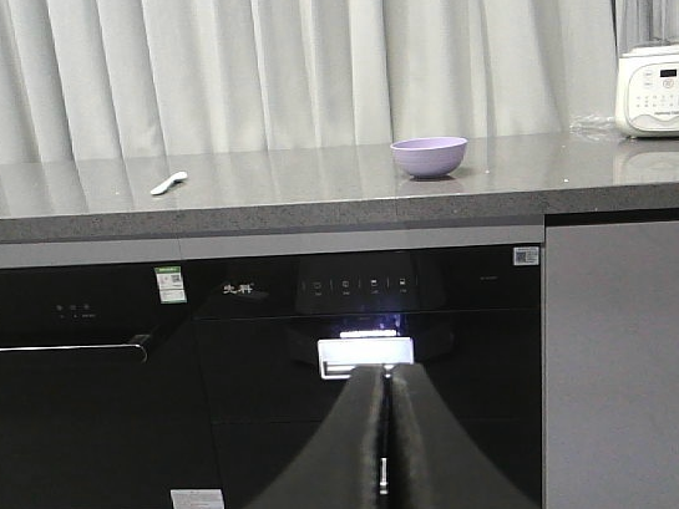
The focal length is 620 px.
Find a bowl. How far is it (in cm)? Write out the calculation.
Position in the image: (424, 157)
Opposite edges: (394, 157), (462, 157)
Size in the image = 462 - 394 = 68 px
Actual size ≈ 11.4 cm
Depth = focal length * actual size / size in the image = 620 * 11.4 / 68 = 103.9 cm
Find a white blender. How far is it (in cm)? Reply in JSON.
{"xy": [673, 16], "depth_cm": 124.2}
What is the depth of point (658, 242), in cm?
93.5
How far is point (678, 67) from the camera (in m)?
1.179
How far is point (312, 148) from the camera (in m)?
1.560
